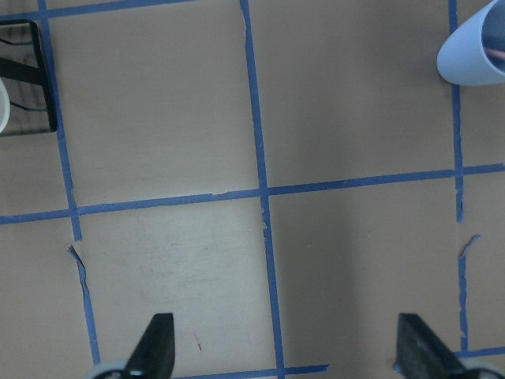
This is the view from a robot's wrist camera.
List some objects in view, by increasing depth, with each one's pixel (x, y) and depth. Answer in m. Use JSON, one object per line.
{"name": "light blue cup", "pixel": [474, 54], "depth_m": 0.343}
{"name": "white plate", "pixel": [5, 104], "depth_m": 0.373}
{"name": "black wire rack", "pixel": [24, 73], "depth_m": 0.403}

